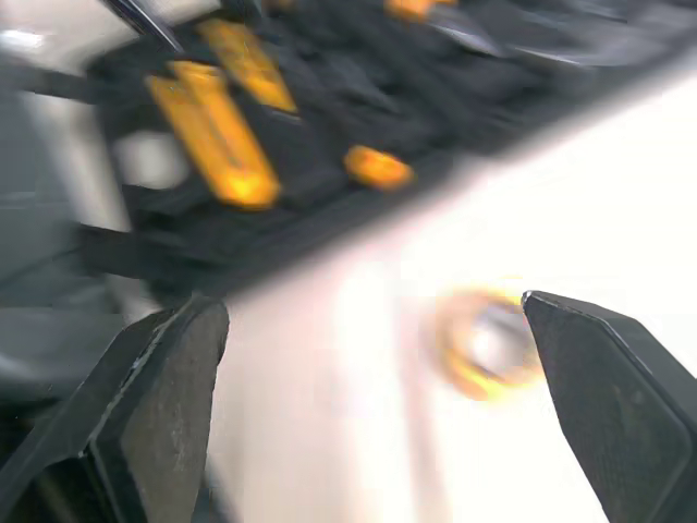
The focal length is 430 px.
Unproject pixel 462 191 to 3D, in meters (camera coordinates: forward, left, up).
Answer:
(0.248, -0.065, 0.041)

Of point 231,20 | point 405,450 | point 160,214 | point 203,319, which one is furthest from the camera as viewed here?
point 231,20

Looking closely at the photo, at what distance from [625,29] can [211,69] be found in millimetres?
279

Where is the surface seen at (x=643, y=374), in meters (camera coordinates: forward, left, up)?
(0.062, -0.043, -0.016)

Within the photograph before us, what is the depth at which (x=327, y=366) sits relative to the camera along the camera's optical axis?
20.8cm

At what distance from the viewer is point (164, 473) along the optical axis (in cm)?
6.3

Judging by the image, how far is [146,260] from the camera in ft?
0.705

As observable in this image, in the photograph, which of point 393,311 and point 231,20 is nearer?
point 393,311

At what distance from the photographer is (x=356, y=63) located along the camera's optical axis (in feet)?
0.948

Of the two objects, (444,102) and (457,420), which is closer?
(457,420)

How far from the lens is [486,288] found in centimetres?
21.7

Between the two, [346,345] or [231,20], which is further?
[231,20]

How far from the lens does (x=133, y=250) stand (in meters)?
0.220

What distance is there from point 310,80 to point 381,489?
247mm

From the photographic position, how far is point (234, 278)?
215mm

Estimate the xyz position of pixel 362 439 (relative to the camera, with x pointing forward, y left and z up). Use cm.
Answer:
(18.9, -0.5, -7.9)

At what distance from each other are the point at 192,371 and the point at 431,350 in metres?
0.148

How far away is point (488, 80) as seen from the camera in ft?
0.884

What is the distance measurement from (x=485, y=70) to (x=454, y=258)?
13.3 cm

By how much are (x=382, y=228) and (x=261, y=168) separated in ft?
0.260

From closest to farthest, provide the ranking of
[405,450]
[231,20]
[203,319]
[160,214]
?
[203,319]
[405,450]
[160,214]
[231,20]

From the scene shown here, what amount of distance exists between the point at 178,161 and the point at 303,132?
7.9cm

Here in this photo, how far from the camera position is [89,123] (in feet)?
0.957
